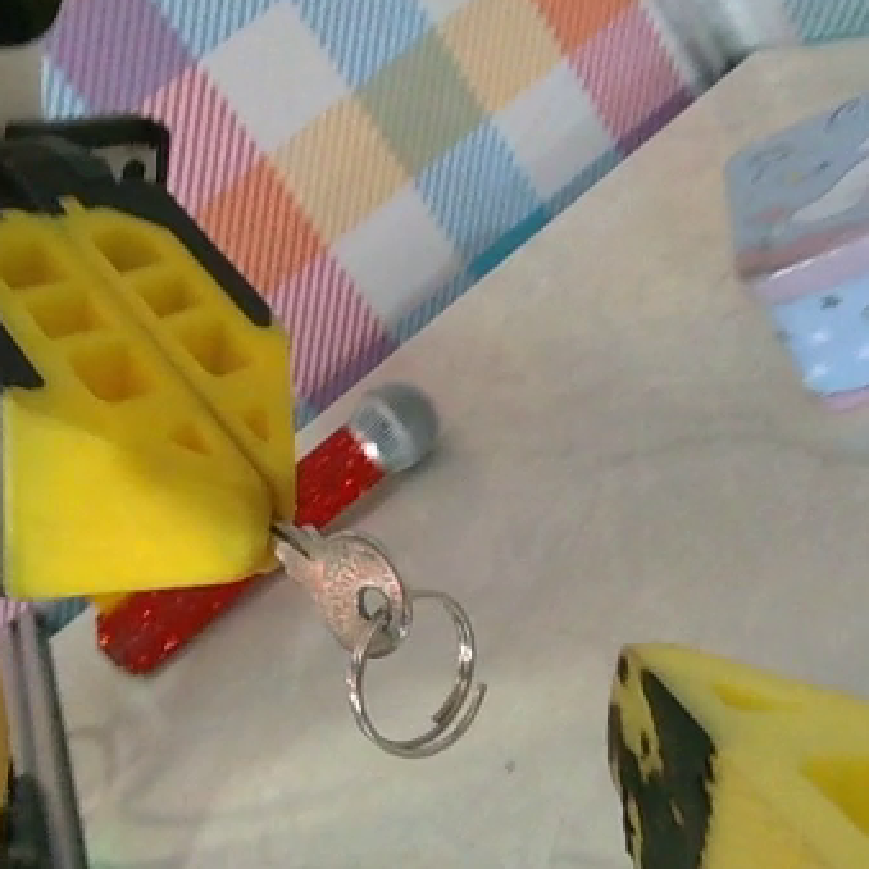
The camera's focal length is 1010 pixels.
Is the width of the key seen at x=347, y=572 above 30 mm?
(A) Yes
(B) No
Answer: (B)
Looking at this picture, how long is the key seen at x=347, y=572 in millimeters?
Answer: 18 mm
